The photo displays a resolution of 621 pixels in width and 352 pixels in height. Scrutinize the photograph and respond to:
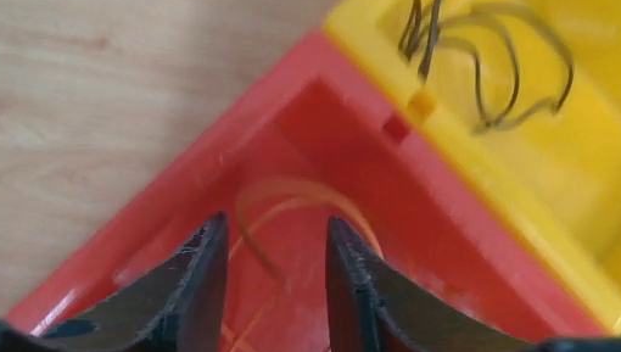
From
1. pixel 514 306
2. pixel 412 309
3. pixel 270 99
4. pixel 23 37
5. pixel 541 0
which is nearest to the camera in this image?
pixel 412 309

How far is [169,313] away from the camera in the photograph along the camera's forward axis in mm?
81

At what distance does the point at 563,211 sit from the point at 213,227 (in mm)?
171

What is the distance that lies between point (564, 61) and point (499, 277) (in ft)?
0.450

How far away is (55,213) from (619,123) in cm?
24.5

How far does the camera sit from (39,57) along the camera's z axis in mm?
196

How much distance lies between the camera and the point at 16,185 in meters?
0.192

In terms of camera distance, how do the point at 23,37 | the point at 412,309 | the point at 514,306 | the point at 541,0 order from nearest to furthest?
1. the point at 412,309
2. the point at 514,306
3. the point at 23,37
4. the point at 541,0

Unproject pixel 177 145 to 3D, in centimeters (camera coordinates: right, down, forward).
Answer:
(-5.3, -1.2, 20.5)

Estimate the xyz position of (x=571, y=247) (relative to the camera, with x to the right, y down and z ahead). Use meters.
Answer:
(0.071, 0.020, 0.148)

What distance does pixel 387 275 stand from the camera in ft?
0.336

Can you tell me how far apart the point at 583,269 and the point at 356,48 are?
87 mm

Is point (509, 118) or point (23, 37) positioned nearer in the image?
point (23, 37)

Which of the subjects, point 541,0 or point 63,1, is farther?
point 541,0

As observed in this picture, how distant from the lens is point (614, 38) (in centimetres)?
21.7

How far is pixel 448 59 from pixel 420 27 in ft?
0.146

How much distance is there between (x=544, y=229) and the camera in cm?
14.7

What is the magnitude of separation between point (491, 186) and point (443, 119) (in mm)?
22

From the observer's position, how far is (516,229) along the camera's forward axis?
0.477 feet

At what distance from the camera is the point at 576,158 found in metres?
0.240

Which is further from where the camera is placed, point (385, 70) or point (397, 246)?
point (397, 246)

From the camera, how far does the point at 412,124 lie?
0.463ft

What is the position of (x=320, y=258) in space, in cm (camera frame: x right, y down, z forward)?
(0.4, 3.3, 21.3)
